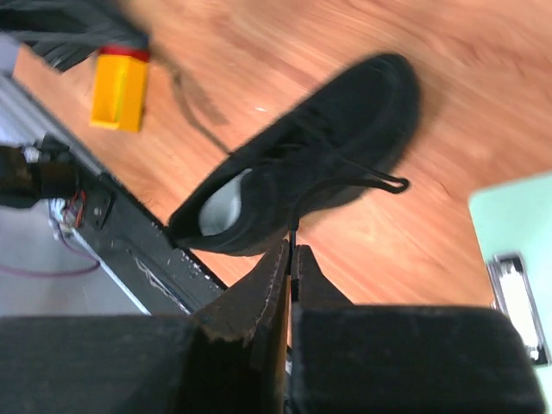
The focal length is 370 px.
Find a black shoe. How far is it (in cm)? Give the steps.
Position in the image: (339, 138)
Opposite edges: (210, 250), (419, 97)
Apparent size = √((419 - 210)² + (250 - 97)²) = 259 px
Actual size ≈ 24.0 cm
Distance from the camera = focal length × actual size / apparent size = 370 × 24.0 / 259 = 34.3 cm
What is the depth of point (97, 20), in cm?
19.2
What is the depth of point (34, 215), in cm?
67.1
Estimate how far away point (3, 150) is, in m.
0.489
